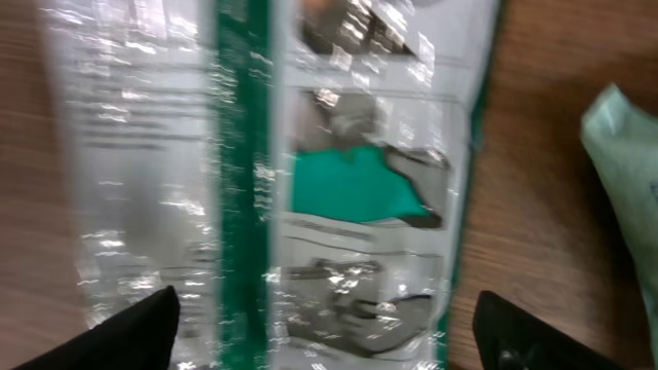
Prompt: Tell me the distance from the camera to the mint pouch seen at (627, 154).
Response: 8.1 centimetres

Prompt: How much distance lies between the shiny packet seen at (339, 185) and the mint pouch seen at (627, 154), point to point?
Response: 7.8 centimetres

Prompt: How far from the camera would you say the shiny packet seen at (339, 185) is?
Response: 11.6 centimetres

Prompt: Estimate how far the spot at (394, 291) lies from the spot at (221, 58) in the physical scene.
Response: 10.1 centimetres

